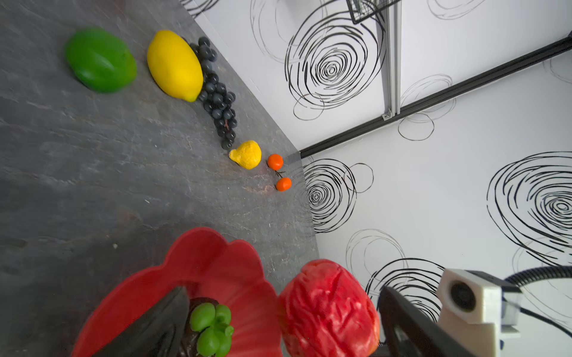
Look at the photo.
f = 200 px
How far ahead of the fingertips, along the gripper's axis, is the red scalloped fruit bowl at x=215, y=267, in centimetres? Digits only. 12.2
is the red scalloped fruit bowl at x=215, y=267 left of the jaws yep
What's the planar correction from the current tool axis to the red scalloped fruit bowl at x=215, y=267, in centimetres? left: 8.5 / down: 11.8
